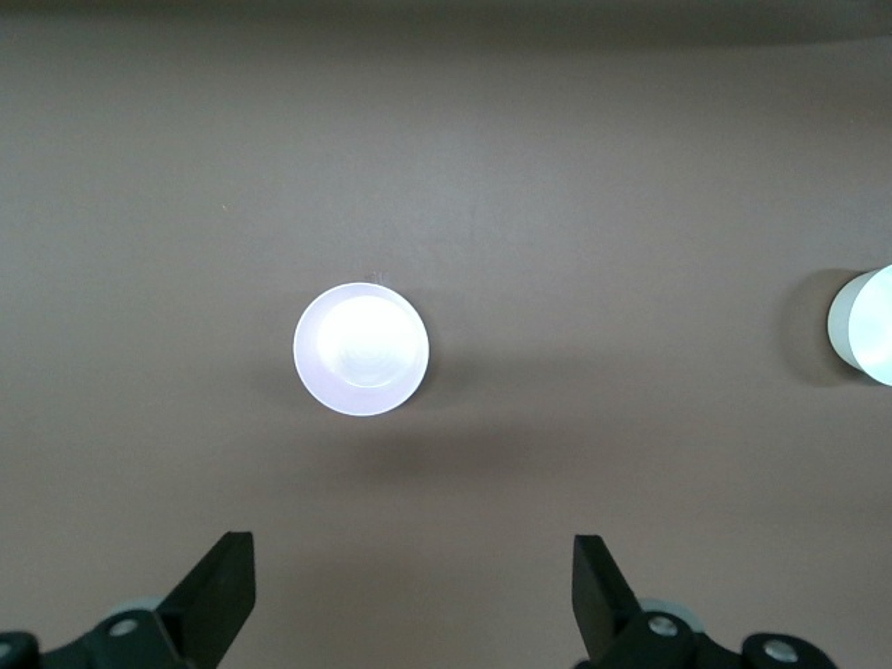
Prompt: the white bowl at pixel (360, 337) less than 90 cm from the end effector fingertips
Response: yes

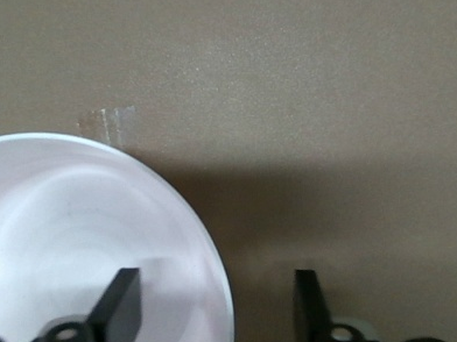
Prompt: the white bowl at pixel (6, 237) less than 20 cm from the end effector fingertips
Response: yes

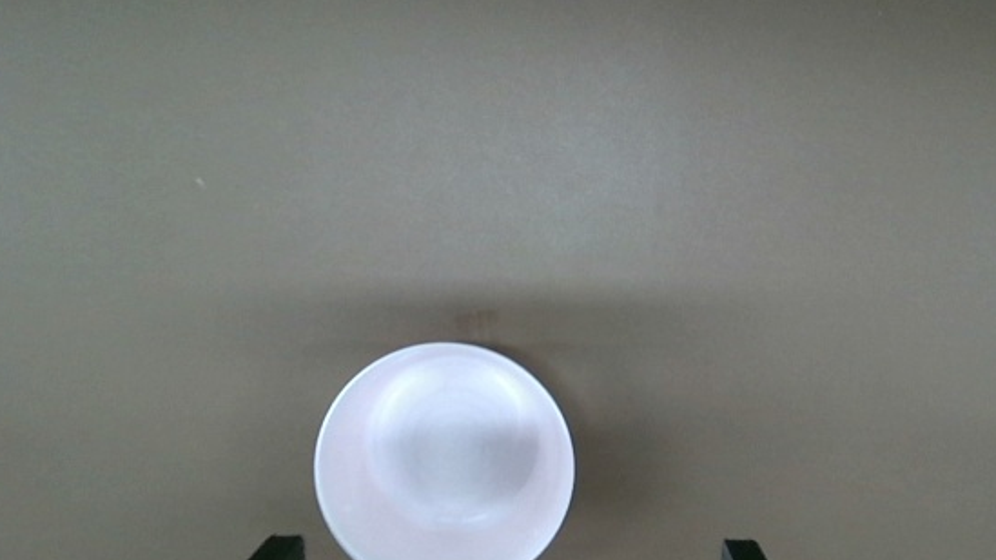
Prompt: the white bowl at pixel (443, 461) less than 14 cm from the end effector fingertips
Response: no

